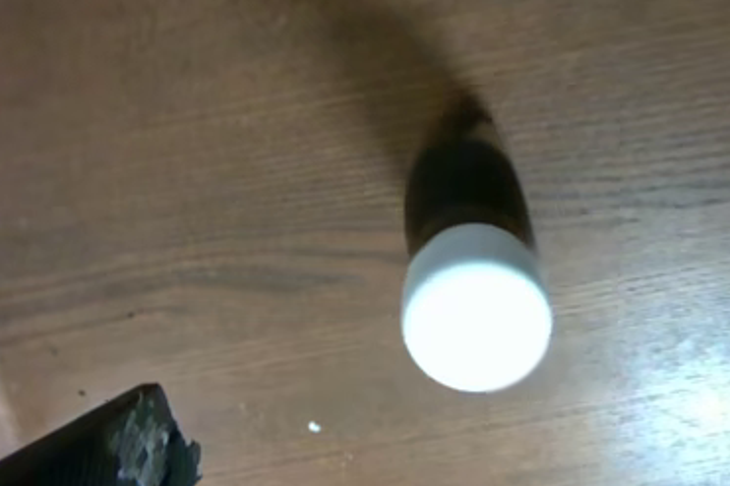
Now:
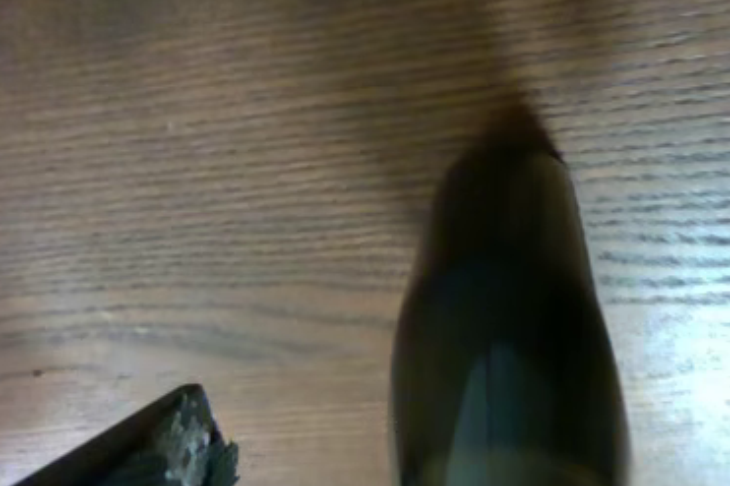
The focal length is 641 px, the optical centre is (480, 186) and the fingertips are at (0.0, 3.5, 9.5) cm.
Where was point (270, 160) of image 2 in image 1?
[308, 140]
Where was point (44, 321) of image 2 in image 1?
[139, 272]
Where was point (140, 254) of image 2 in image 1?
[215, 214]
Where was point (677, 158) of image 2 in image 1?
[571, 124]
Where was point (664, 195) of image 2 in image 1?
[567, 149]
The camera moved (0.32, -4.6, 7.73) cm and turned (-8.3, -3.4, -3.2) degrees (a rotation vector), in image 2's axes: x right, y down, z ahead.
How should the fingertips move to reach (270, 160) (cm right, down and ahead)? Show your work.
Same point in image 1: (308, 140)
Lens distortion: small
Corrected for the turn = (308, 140) rotated by (8.3, 3.4, 3.2) degrees = (350, 38)
Shift in y = 38 - 160 = -122 px
Pixels from centre = 38 - 186 = -148 px
Depth = (focal length · move down - pixels from centre · move ahead) / shift = (641 · (-4.6) - (-148) · 7.73) / (-122) = (-2948.6 - (-1144.04)) / (-122) = -1804.56 / (-122) = 14.8 cm
Right of the camera = (x - centre x) · depth / focal length = (270 - 480) · 14.8 / 641 = -4.8 cm
Down from the camera = (y - centre y) · depth / focal length = (160 - 186) · 14.8 / 641 = -0.6 cm
Offset = (right, down, depth) - fingertips = (-4.8, -0.6, 14.8) - (0.0, 3.5, 9.5) = (-4.8, -4.1, 5.3) cm
Between the fingers? no
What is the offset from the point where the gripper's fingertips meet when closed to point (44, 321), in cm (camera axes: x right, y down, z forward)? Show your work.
Same point in image 1: (139, 272)
Lens distortion: small
Corrected for the turn = (139, 272) rotated by (8.3, 3.4, 3.2) degrees = (187, 160)
Shift in y = 160 - 321 = -161 px
Pixels from centre = 160 - 186 = -26 px
Depth = (focal length · move down - pixels from centre · move ahead) / shift = (641 · (-4.6) - (-26) · 7.73) / (-161) = (-2948.6 - (-200.98)) / (-161) = -2747.62 / (-161) = 17.1 cm
Right of the camera ≈ -11.8 cm
Down from the camera ≈ 3.7 cm
Offset = (right, down, depth) - fingertips = (-11.8, 3.7, 17.1) - (0.0, 3.5, 9.5) = (-11.8, 0.2, 7.6) cm
Between the fingers? no
